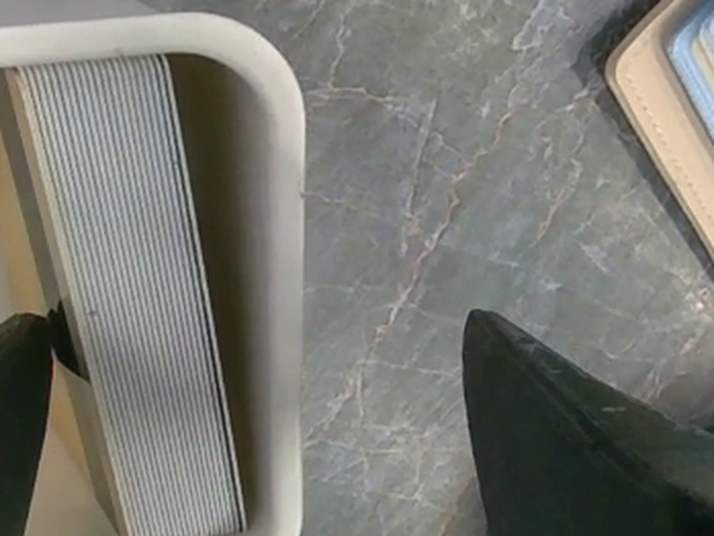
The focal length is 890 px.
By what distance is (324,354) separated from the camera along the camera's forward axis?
0.210m

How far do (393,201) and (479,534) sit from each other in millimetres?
110

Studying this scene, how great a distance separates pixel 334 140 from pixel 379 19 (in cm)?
2.6

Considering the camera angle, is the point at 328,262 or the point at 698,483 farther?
the point at 328,262

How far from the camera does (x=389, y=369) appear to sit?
218mm

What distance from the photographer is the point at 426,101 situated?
189 millimetres

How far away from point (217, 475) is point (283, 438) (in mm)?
13

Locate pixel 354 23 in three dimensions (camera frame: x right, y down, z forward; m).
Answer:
(-0.001, -0.049, 0.176)

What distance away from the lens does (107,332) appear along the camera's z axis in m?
0.128

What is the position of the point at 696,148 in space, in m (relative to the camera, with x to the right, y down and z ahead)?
(0.077, -0.028, 0.209)

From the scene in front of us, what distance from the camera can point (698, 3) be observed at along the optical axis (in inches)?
7.54

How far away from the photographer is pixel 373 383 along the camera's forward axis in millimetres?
219

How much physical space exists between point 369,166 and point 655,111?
2.54 inches

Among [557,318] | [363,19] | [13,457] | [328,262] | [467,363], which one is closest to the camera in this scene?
[13,457]

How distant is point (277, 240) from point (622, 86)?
0.102 m

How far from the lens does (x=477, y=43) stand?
0.614 feet

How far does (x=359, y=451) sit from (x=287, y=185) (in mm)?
120

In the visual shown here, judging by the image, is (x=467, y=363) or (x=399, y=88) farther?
(x=399, y=88)

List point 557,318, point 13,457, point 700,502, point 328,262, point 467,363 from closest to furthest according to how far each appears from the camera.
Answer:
point 700,502 → point 13,457 → point 467,363 → point 328,262 → point 557,318

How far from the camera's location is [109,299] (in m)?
0.125

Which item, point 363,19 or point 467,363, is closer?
point 467,363

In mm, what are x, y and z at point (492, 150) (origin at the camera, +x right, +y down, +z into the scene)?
(29, -26, 200)

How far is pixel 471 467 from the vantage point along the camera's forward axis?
24.3 cm
